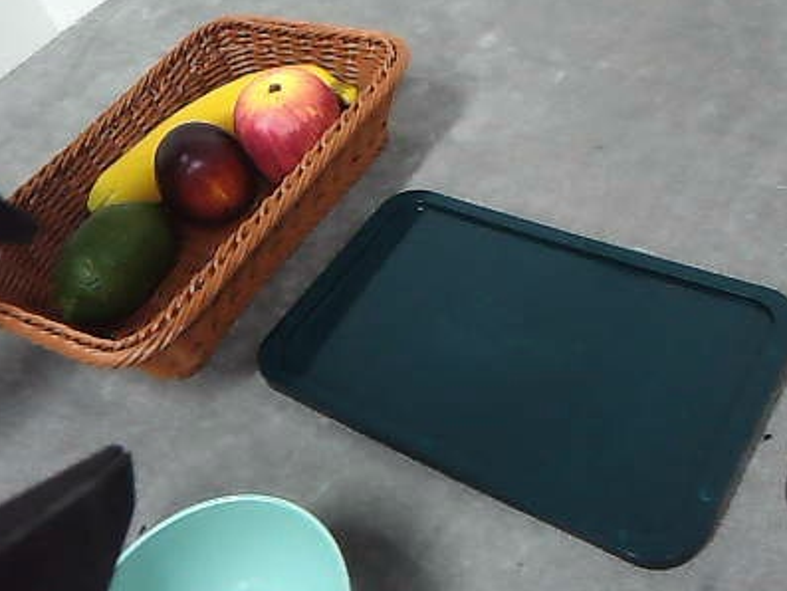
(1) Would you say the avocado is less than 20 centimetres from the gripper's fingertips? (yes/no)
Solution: No
